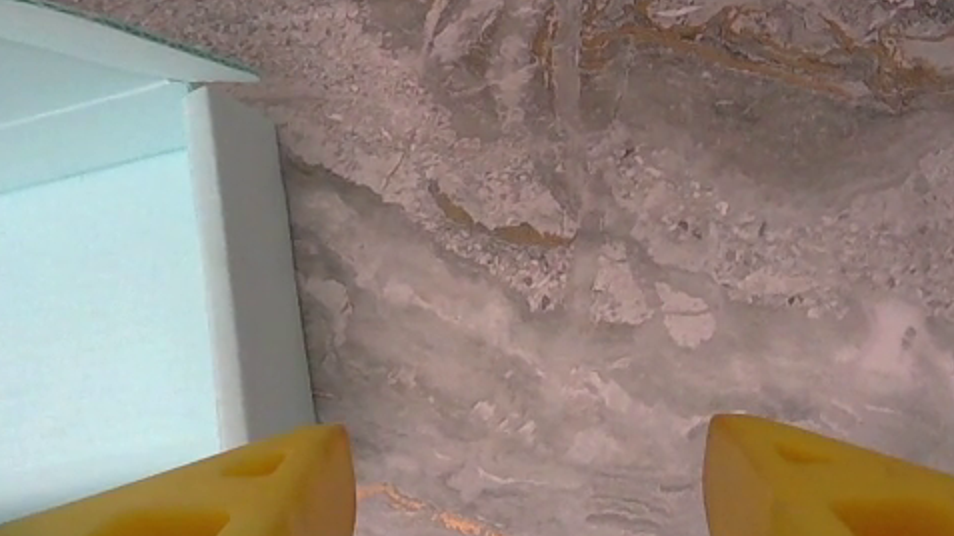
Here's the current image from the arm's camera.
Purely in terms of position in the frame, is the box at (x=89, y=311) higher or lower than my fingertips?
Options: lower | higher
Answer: higher
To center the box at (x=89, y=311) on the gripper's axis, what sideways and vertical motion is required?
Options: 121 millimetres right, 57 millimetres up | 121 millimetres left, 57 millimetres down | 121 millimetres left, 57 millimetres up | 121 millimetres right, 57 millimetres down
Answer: 121 millimetres left, 57 millimetres down
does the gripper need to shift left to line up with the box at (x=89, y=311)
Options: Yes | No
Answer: Yes
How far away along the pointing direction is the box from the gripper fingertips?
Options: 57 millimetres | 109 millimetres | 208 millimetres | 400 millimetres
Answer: 109 millimetres
